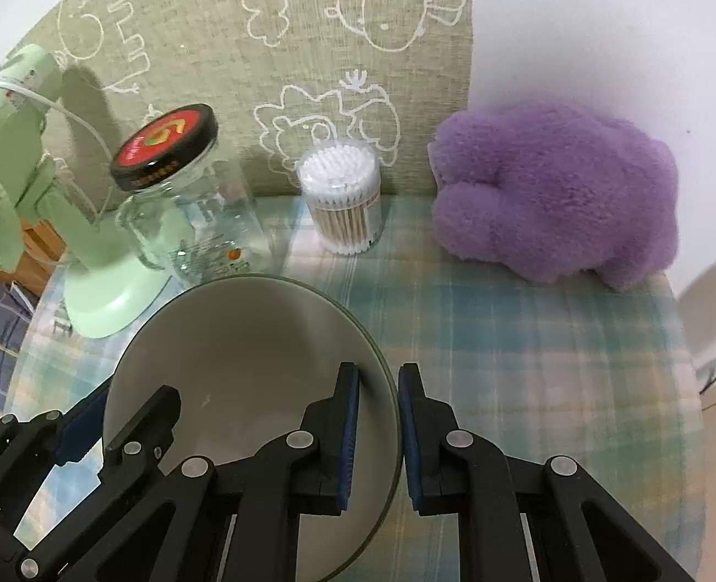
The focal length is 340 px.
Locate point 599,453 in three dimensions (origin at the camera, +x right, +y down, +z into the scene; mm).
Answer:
(157, 109, 162)

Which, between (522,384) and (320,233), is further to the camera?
(320,233)

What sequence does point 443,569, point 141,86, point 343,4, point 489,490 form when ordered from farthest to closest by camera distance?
point 141,86 → point 343,4 → point 443,569 → point 489,490

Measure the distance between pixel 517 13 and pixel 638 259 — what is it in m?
0.202

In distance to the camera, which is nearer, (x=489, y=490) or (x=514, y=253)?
(x=489, y=490)

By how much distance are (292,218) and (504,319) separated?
0.657ft

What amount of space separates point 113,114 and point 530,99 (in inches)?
15.34

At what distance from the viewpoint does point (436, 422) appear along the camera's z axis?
0.284 ft

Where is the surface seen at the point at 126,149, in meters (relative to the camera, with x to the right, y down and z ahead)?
(-0.143, -0.085, 0.159)

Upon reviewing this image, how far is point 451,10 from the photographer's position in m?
0.164

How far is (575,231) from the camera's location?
193mm

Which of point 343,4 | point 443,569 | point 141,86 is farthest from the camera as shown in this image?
point 141,86

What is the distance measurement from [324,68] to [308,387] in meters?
0.222

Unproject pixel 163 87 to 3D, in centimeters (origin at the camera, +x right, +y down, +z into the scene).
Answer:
(-17.9, -18.1, 22.8)

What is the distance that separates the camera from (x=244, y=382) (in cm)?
16.1

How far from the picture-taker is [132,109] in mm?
244

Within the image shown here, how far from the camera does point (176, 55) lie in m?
0.202

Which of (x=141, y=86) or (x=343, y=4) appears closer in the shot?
(x=343, y=4)

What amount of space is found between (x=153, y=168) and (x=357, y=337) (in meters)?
0.135

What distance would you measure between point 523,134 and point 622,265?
0.127m

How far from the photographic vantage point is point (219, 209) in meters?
0.184

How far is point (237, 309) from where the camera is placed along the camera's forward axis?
0.144m

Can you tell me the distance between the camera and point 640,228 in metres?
0.179
